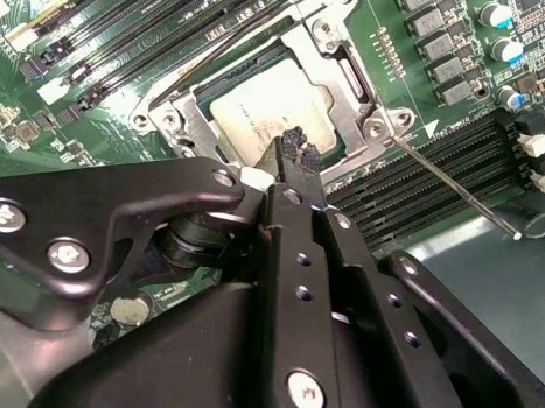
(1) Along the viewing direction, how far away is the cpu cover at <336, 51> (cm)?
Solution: Approximately 17.7 cm.
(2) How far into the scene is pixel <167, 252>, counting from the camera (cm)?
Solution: The camera is 10.9 cm from pixel <167, 252>.
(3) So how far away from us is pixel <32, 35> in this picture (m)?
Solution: The camera is 0.154 m from pixel <32, 35>.
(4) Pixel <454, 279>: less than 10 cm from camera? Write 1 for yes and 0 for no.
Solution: 0
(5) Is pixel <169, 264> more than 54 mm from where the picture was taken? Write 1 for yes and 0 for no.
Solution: 1
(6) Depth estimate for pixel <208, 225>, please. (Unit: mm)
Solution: 109 mm.
